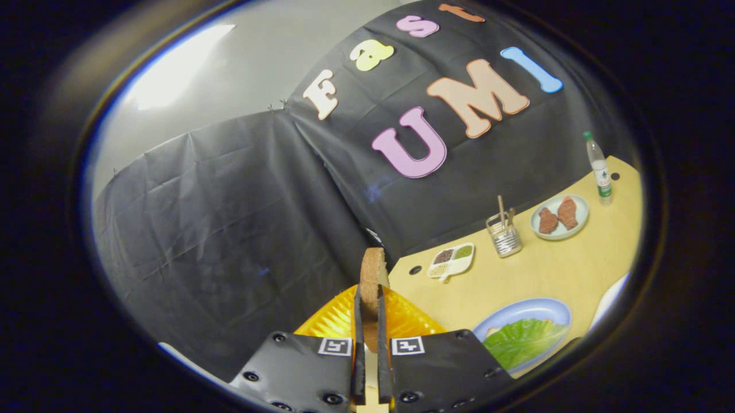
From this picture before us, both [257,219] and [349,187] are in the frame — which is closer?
[257,219]

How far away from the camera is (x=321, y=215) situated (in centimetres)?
101.1

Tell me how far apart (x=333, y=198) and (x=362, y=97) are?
70.1 cm

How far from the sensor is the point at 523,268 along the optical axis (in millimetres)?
344

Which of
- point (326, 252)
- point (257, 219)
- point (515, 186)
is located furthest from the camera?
point (326, 252)

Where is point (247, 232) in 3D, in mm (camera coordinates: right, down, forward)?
(-563, 94, 711)

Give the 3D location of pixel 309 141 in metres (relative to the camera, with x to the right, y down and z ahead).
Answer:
(-0.427, -0.559, 1.142)

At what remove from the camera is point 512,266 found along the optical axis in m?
0.386

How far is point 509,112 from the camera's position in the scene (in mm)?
506

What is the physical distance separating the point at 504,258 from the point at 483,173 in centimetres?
46.1

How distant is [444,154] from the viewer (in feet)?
2.567

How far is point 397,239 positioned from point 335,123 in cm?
91.1

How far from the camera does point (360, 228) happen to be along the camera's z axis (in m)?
1.104

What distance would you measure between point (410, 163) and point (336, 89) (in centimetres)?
72.7

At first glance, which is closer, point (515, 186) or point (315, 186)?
point (515, 186)

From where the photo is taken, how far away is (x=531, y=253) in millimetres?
365

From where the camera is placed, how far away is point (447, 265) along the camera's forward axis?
0.596 m
